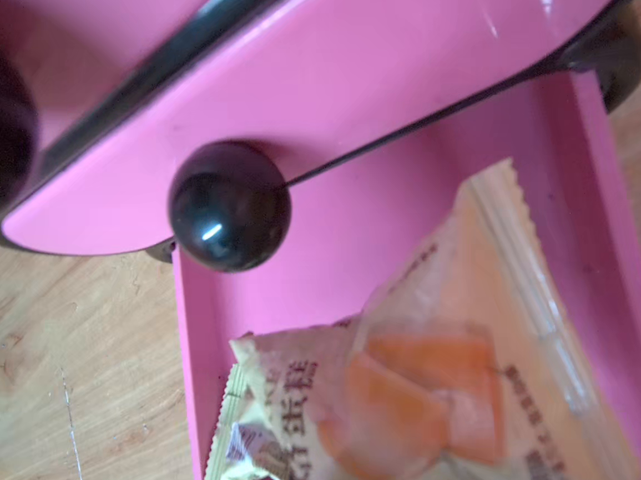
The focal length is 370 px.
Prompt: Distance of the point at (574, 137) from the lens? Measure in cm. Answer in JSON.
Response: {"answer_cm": 10.5}

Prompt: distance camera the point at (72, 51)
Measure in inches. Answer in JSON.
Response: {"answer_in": 2.4}

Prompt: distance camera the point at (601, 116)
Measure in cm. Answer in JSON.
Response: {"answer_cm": 9.3}

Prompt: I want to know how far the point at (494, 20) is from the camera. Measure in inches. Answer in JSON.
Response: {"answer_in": 2.7}

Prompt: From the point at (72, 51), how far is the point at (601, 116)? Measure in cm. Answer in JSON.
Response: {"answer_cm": 11.4}

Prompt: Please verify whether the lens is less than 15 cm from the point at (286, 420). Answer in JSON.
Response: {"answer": true}

